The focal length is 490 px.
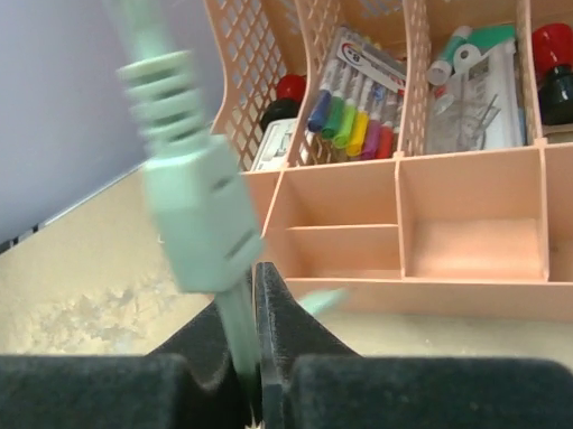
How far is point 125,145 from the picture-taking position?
621 mm

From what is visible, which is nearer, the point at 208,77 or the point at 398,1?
the point at 398,1

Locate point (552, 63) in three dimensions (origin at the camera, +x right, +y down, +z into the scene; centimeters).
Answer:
(21.0, -12.0, 39.7)

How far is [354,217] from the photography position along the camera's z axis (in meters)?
0.35

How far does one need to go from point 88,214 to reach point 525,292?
1.514 feet

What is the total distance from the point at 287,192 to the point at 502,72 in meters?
0.21

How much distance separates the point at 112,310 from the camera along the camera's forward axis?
0.44m

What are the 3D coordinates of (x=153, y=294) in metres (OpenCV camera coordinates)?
(-0.121, 0.072, 0.435)

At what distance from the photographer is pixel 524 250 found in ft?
1.03

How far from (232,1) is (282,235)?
250mm

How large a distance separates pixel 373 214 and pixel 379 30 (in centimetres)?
26.6

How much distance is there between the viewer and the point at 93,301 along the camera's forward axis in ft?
1.49

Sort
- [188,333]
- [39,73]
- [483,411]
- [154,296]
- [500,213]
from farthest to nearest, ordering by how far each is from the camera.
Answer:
[39,73] > [154,296] > [500,213] > [188,333] > [483,411]

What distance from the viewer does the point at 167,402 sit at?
0.112 ft

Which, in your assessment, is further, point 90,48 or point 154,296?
point 90,48

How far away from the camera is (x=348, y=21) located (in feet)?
1.70

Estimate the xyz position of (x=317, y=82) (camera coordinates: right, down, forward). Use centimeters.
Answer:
(2.6, -11.2, 41.8)

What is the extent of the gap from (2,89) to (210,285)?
0.57 metres

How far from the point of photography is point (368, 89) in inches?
16.85

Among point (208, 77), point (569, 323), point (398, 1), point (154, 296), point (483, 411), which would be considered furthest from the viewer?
point (208, 77)

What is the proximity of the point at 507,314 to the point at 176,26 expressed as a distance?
1.539 ft

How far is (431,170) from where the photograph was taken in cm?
31.2

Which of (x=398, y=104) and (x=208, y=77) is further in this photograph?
(x=208, y=77)
